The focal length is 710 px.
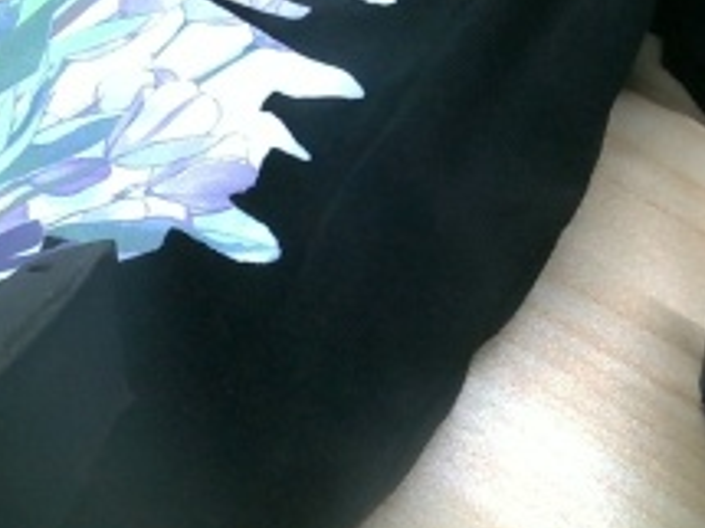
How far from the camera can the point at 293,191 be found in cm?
11.2

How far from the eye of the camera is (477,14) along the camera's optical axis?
0.382 ft

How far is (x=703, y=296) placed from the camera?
0.109 m

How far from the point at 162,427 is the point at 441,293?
0.042 meters

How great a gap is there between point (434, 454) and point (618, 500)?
0.025 m

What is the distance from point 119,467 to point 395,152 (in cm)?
5.9

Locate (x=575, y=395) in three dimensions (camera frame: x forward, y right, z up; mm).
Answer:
(103, 32, -19)

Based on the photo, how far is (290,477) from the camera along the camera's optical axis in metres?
0.094

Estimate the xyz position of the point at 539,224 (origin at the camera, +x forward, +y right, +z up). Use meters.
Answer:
(0.107, 0.028, 0.006)

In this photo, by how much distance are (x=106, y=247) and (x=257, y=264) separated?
0.083 ft

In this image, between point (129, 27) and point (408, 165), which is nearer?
point (408, 165)

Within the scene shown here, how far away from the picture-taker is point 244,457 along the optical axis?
9.5 centimetres

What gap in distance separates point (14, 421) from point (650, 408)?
3.24 inches

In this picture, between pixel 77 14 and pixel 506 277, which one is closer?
pixel 506 277

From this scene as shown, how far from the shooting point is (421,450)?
0.100 metres

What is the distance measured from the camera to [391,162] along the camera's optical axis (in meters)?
0.109

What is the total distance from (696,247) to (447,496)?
5.6 cm

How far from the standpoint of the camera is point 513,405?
0.336ft

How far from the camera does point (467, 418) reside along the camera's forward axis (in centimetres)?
10.2

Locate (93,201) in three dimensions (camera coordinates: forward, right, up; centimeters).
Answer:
(11.0, -4.0, 1.0)
